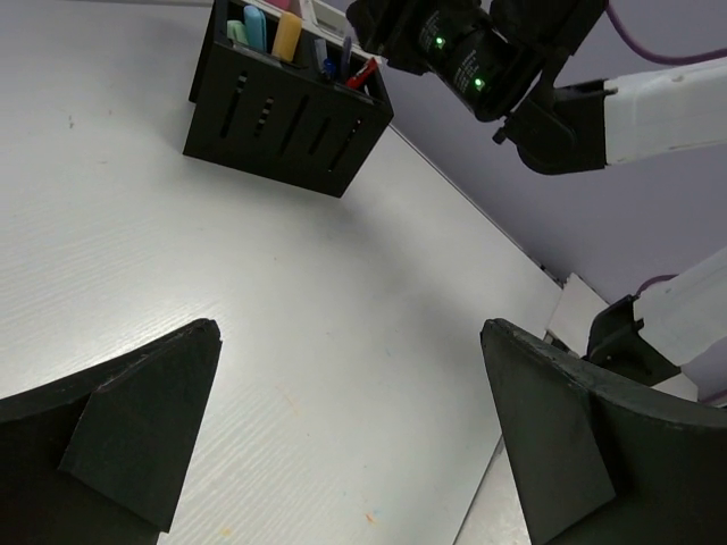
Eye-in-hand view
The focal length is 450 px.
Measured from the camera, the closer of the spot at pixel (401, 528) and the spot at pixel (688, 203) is the spot at pixel (401, 528).
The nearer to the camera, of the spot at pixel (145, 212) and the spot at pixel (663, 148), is the spot at pixel (663, 148).
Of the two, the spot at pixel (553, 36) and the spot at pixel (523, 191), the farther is the spot at pixel (523, 191).
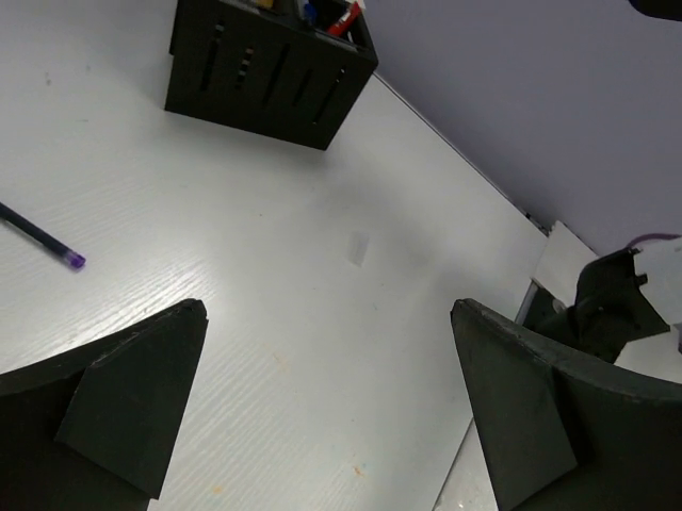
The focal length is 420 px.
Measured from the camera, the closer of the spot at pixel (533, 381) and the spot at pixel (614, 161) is the spot at pixel (533, 381).
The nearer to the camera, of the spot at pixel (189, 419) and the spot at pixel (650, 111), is the spot at pixel (189, 419).
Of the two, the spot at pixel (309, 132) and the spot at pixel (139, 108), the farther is the spot at pixel (309, 132).
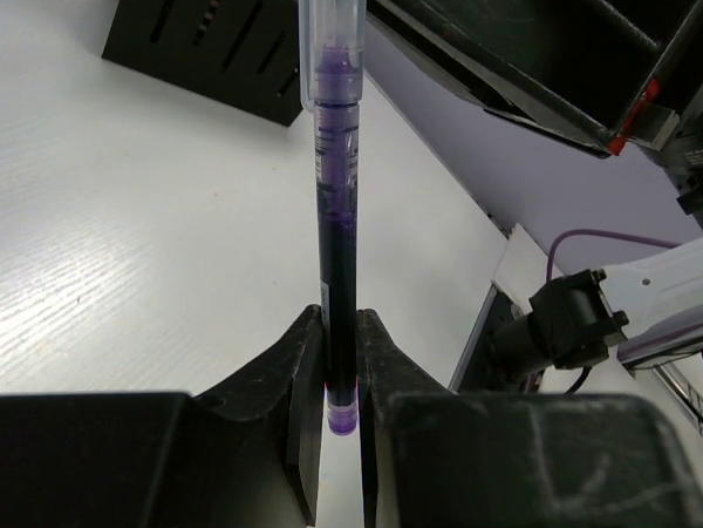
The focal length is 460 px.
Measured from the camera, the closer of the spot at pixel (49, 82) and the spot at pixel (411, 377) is the spot at pixel (411, 377).
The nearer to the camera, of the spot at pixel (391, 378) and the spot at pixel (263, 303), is the spot at pixel (391, 378).
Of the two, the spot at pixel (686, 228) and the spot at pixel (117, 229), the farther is the spot at pixel (686, 228).
